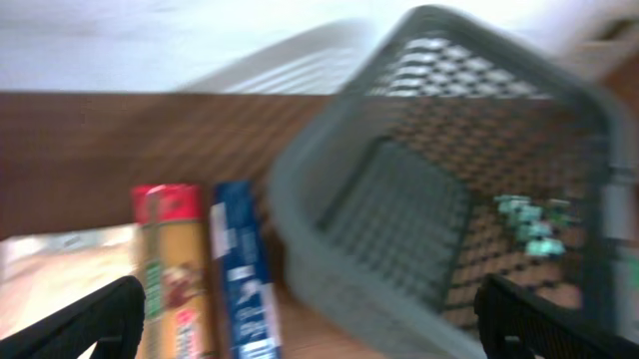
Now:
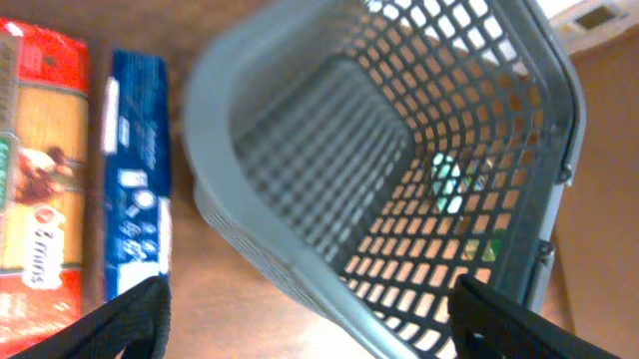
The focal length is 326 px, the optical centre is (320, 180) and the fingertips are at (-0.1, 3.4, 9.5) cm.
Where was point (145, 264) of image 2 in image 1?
[258, 341]
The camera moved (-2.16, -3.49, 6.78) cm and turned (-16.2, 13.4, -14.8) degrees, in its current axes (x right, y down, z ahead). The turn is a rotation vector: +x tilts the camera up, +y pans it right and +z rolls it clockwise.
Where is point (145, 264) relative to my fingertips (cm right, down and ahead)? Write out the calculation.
In image 1: (258, 341)
Lens distortion: small
Without the rotation = (258, 341) rotated by (16.2, -13.4, 14.8) degrees = (155, 217)
Disparity in y = 217 - 264 = -47 px
Pixels from centre = 217 - 180 = 37 px
Depth = (focal length · move down - pixels from centre · move ahead) / disparity = (326 · (-3.49) - 37 · 6.78) / (-47) = (-1137.74 - 250.86) / (-47) = -1388.6 / (-47) = 29.5 cm
Right of the camera ≈ -16.0 cm
Down from the camera ≈ 7.8 cm
From the fingertips = (right, down, depth) - fingertips = (-16.0, 7.8, 29.5) - (-0.1, 3.4, 9.5) = (-15.9, 4.4, 20.0) cm
Between the fingers? no
